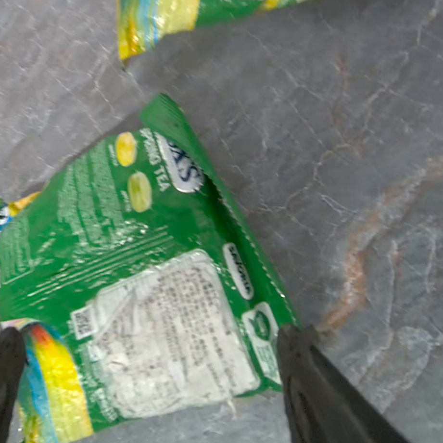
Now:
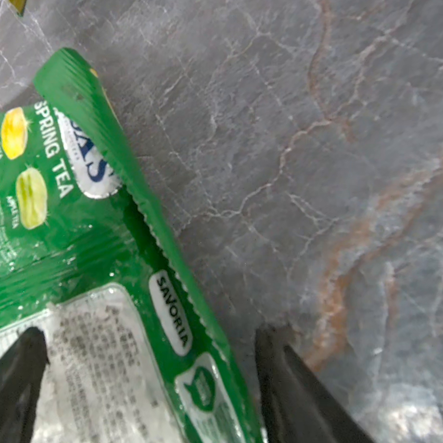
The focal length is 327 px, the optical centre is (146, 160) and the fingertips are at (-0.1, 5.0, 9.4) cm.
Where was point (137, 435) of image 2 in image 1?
[215, 355]
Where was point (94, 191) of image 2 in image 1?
[184, 188]
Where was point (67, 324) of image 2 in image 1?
[162, 280]
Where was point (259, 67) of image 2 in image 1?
[297, 107]
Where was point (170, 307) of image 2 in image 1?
[238, 267]
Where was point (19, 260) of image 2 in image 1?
[130, 234]
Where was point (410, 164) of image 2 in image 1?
[405, 172]
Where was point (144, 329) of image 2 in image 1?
[220, 281]
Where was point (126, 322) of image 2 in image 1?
[207, 276]
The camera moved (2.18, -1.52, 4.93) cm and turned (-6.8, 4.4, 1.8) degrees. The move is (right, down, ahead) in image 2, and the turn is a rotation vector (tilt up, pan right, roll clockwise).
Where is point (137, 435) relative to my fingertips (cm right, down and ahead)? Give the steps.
Match in image 1: (215, 355)
Lens distortion: small
Corrected for the turn = (215, 355) rotated by (6.8, -4.4, -1.8) degrees = (191, 302)
Parallax in y = 302 - 435 = -133 px
Pixels from centre = 302 - 160 = 142 px
Depth = (focal length * move down - pixels from centre * move ahead) / parallax = (327 * (-1.52) - 142 * 4.93) / (-133) = (-497.04 - 700.06) / (-133) = -1197.1 / (-133) = 9.0 cm
Right of the camera ≈ -0.3 cm
Down from the camera ≈ 7.1 cm
Offset = (right, down, depth) - fingertips = (-0.3, 7.1, 9.0) - (-0.1, 5.0, 9.4) = (-0.2, 2.1, -0.4) cm
Between the fingers? maybe
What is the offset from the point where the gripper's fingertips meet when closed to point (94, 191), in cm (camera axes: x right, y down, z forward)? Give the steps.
Match in image 1: (184, 188)
Lens distortion: small
Corrected for the turn = (184, 188) rotated by (6.8, -4.4, -1.8) degrees = (159, 148)
Parallax in x = 159 - 94 = 65 px
Pixels from centre = 159 - 146 = 13 px
Depth = (focal length * move right - pixels from centre * move ahead) / parallax = (327 * 2.18 - 13 * 4.93) / 65 = (712.86 - 64.09) / 65 = 648.77 / 65 = 10.0 cm
Right of the camera = (x - centre x) * depth / focal length = (94 - 146) * 10.0 / 327 = -1.6 cm
Down from the camera = (y - centre y) * depth / focal length = (191 - 160) * 10.0 / 327 = 0.9 cm
Offset = (right, down, depth) - fingertips = (-1.6, 0.9, 10.0) - (-0.1, 5.0, 9.4) = (-1.5, -4.1, 0.6) cm
Between the fingers? no
